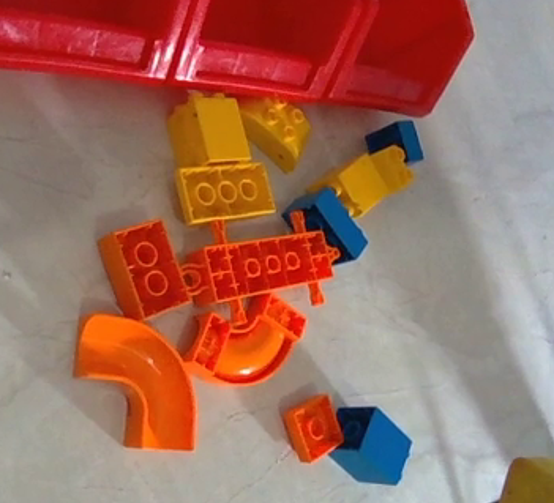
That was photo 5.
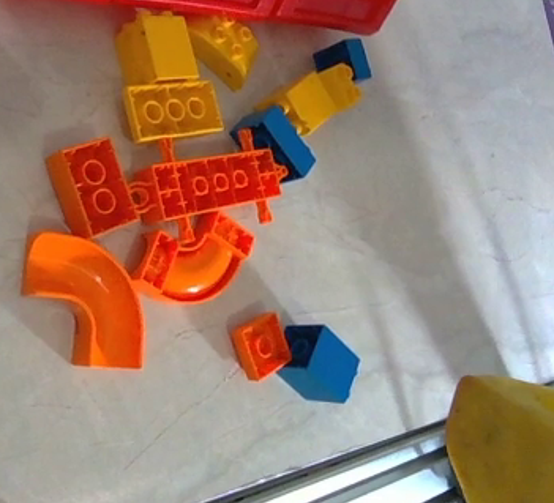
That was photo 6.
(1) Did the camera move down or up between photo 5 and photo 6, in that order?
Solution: down
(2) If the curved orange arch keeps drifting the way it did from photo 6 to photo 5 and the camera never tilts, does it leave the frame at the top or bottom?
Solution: bottom
